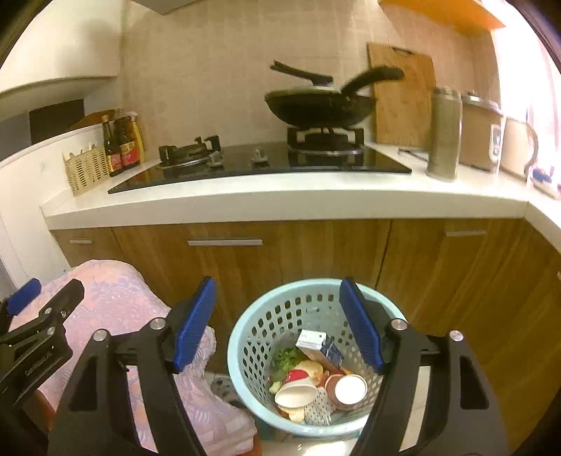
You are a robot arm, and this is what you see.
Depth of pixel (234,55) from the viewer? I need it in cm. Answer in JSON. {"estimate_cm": 65.3}
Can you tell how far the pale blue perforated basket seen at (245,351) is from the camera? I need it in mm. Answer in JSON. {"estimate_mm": 298}
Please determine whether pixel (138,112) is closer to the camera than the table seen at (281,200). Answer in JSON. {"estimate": false}
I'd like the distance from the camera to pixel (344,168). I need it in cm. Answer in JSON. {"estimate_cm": 38.1}
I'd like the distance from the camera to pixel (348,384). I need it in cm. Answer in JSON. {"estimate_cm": 26.2}
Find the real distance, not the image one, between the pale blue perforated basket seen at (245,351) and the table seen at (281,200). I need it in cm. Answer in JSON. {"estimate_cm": 24.3}
